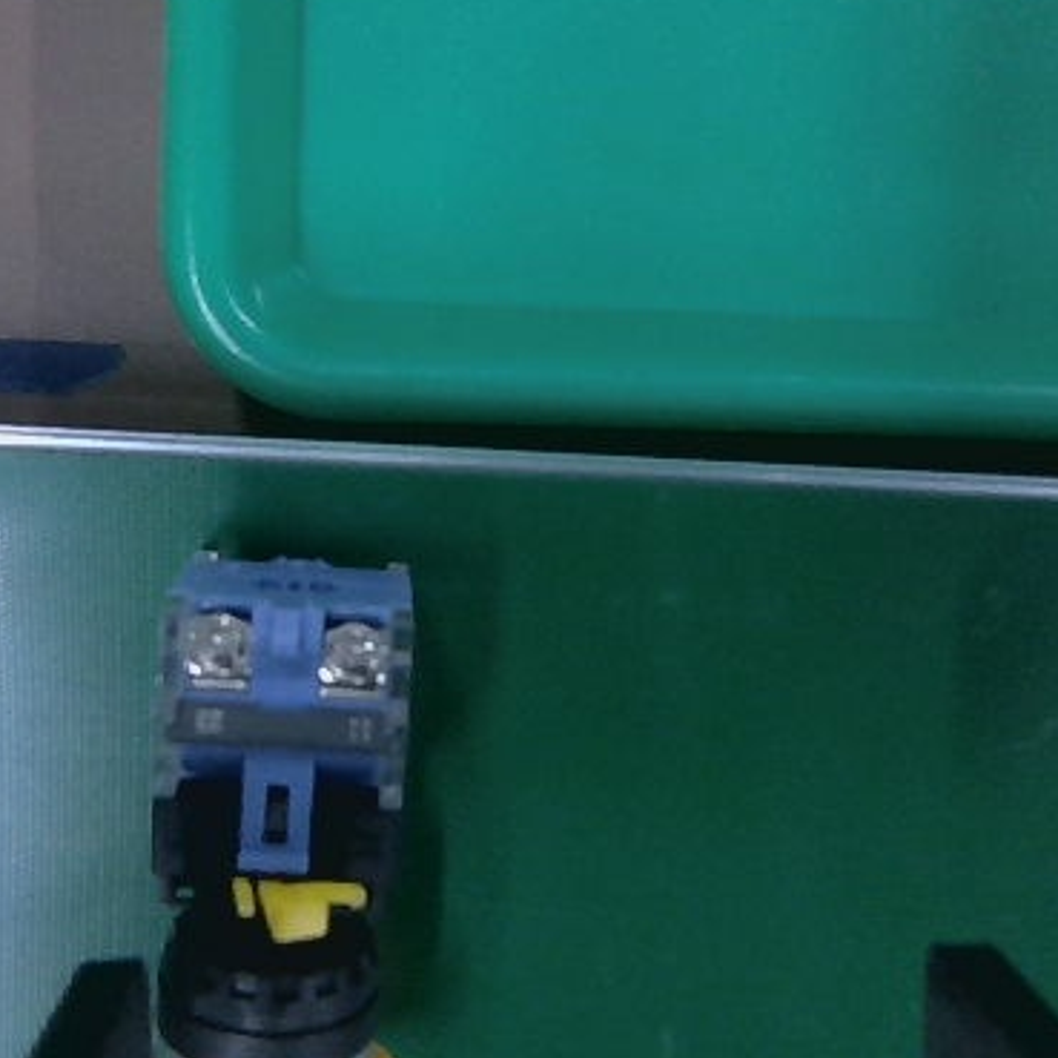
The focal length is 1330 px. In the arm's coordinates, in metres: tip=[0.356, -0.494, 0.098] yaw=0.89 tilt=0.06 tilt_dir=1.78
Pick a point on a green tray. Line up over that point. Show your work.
Green tray: pixel (893, 127)
Going straight down, the gripper lands at: (502, 885)
Gap right in the picture ~ 0.081 m
Gap up in the picture ~ 0.121 m
Picture right, in the arm's axes = (cos(yaw), sin(yaw)) = (cos(0.89), sin(0.89)) = (0.629, 0.777)
Picture up, in the arm's axes = (-sin(yaw), cos(yaw)) = (-0.777, 0.629)
Move = gap right * picture right + gap up * picture up = 0.081 * (0.629, 0.777) + 0.121 * (-0.777, 0.629) = (-0.043, 0.139) m
Goal = tip + move = (0.356, -0.494) + (-0.043, 0.139) = (0.313, -0.355) m
Length of the move = sqrt((-0.043)**2 + 0.139**2) = 0.145 m
Lined up before moving (within 0.02 m)? 0.145 >= 0.02, so no
